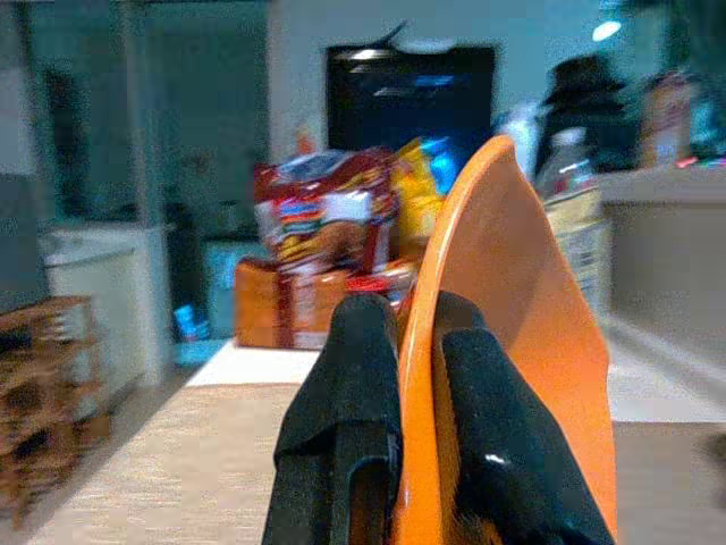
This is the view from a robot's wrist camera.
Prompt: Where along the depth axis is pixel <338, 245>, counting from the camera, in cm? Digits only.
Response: 62.4

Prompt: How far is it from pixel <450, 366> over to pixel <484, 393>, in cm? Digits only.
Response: 0.7

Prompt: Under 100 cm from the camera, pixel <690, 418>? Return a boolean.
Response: True

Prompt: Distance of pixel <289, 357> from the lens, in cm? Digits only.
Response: 63.1

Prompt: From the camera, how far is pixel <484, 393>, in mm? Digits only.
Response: 63

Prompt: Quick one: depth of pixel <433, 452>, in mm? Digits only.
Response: 67

